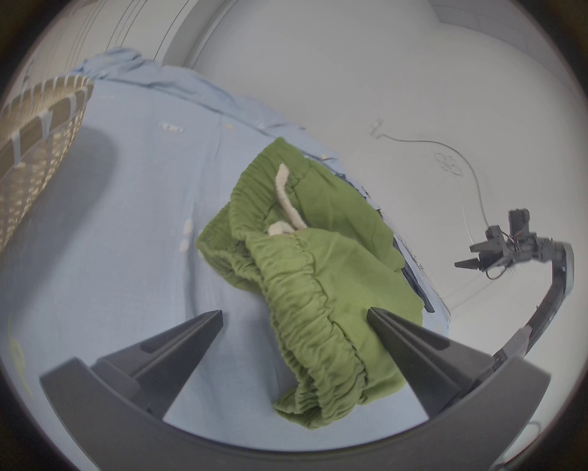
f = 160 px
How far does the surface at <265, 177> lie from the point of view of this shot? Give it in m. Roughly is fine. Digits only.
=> 0.11
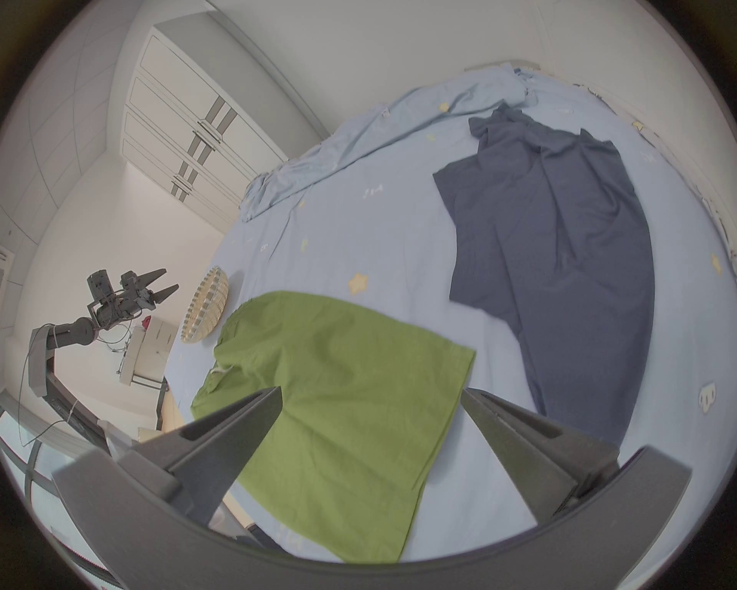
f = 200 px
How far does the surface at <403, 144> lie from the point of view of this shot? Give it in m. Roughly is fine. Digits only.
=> 0.46
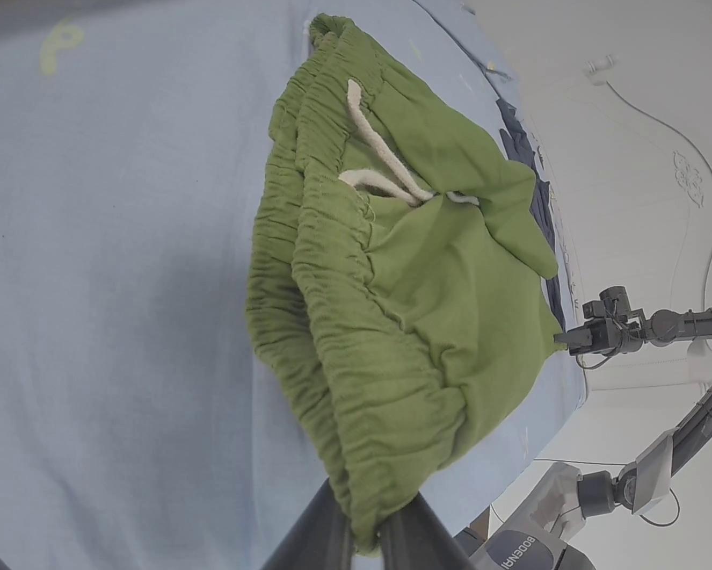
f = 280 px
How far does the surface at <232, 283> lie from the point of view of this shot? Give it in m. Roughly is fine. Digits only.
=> 0.11
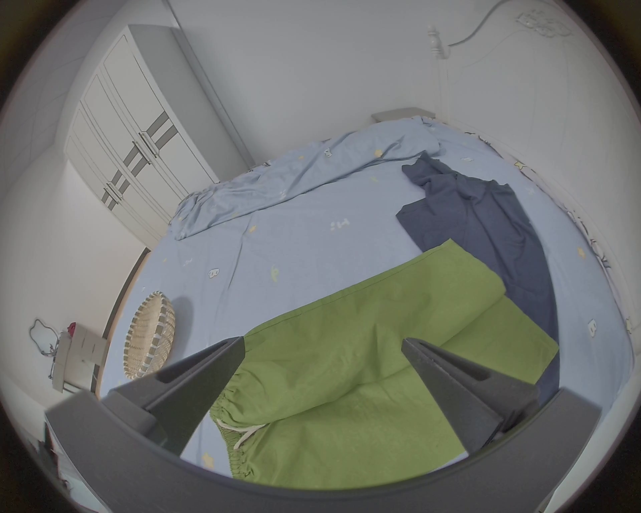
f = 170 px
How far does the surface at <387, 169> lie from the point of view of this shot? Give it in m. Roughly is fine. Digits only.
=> 0.53
